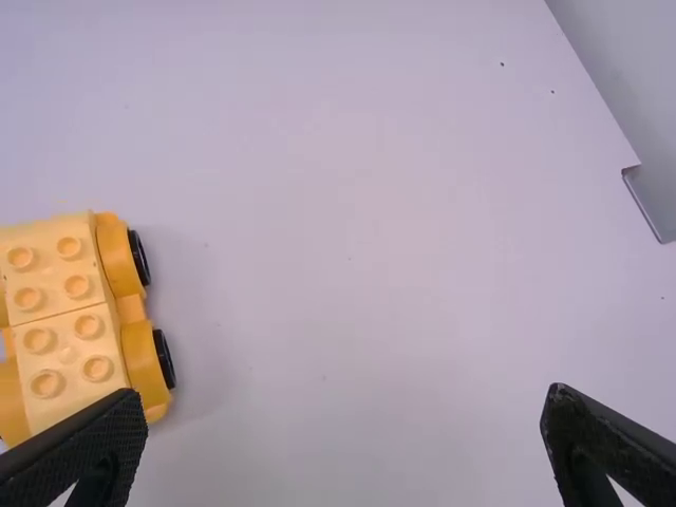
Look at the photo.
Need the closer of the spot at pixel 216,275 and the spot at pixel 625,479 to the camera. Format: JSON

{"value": "spot at pixel 625,479"}

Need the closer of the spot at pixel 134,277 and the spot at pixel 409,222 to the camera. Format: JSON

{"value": "spot at pixel 134,277"}

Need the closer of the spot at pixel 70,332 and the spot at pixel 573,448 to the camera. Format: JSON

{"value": "spot at pixel 573,448"}

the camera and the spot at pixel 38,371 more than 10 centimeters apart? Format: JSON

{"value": true}

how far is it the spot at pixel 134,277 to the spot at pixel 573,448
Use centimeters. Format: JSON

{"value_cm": 16.6}

